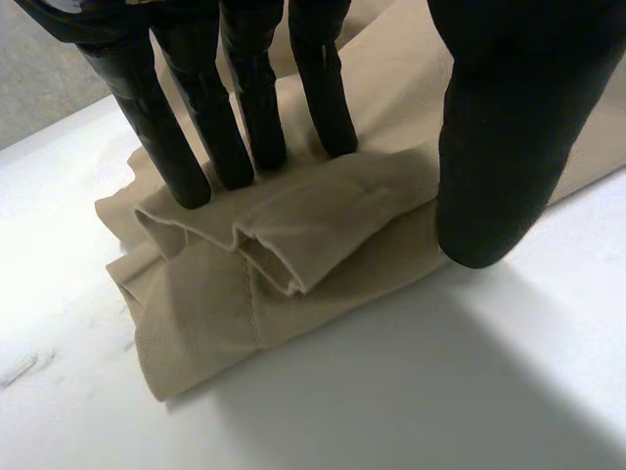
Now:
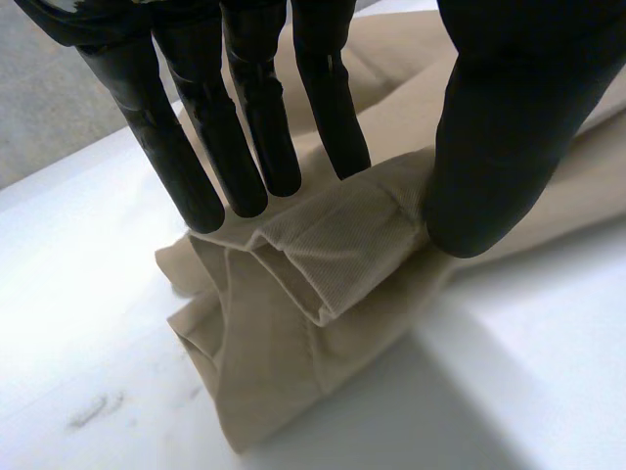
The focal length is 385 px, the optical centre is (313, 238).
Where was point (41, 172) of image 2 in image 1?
[9, 148]
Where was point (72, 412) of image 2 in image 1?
[0, 372]
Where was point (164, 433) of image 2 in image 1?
[91, 387]
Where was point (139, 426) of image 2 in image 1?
[66, 382]
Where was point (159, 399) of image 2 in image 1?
[91, 354]
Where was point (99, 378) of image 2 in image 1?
[32, 336]
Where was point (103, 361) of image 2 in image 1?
[39, 320]
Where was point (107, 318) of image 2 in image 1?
[49, 278]
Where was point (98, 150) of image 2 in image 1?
[68, 123]
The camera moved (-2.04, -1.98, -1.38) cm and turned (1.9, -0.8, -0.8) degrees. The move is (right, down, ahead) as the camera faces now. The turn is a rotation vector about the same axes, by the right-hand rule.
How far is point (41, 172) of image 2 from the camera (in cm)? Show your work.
Match in image 1: (9, 148)
Lens distortion: small
With the camera's turn undone = (9, 148) rotated by (-1.9, 0.8, 0.8) degrees = (21, 158)
Shift in x = 21 - 41 = -20 px
Pixels from centre = 21 - 313 = -292 px
Depth = (focal length · move right - pixels from centre · move ahead) / shift = (385 · (-2.04) - (-292) · (-1.38)) / (-20) = (-785.4 - 402.96) / (-20) = -1188.36 / (-20) = 59.4 cm
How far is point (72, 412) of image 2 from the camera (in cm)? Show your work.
Match in image 1: (0, 372)
Lens distortion: small
With the camera's turn undone = (0, 372) rotated by (-1.9, 0.8, 0.8) degrees = (3, 381)
Shift in x = 3 - 72 = -69 px
Pixels from centre = 3 - 313 = -310 px
Depth = (focal length · move right - pixels from centre · move ahead) / shift = (385 · (-2.04) - (-310) · (-1.38)) / (-69) = (-785.4 - 427.8) / (-69) = -1213.2 / (-69) = 17.6 cm
